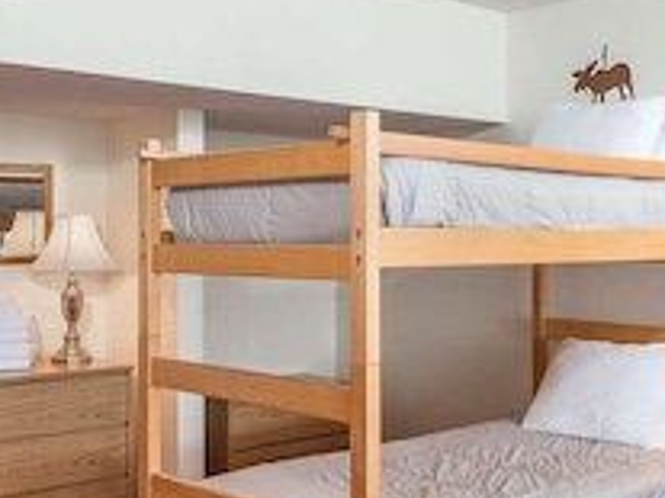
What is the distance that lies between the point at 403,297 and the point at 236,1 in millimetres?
2150

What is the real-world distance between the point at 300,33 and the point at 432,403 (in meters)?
2.24

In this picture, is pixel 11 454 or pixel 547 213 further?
pixel 11 454

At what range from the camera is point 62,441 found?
4.18m

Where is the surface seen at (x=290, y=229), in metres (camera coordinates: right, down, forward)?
(-0.10, -0.05, 2.69)

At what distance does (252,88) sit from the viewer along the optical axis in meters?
3.84

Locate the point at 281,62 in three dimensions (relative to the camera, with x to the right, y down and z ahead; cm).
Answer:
(-19, -73, 392)

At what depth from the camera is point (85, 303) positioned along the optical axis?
4.78 meters

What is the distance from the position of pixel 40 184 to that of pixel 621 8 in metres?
2.73

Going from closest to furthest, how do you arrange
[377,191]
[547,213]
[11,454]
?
[377,191] < [547,213] < [11,454]

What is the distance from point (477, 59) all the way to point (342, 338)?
5.98 ft

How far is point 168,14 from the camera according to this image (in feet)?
11.9

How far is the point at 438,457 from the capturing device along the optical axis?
3511mm

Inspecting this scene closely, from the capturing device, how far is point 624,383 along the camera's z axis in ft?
12.4

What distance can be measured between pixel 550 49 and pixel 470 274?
4.09 feet

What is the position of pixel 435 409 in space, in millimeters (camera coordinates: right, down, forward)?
(564, 858, 5293)

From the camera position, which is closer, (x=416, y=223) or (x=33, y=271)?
(x=416, y=223)

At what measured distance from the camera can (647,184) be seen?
131 inches

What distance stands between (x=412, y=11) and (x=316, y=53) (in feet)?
1.96

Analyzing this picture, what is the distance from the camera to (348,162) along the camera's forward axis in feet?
8.05

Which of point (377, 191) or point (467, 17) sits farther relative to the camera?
point (467, 17)

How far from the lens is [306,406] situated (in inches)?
103

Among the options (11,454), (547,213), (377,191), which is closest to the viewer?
(377,191)
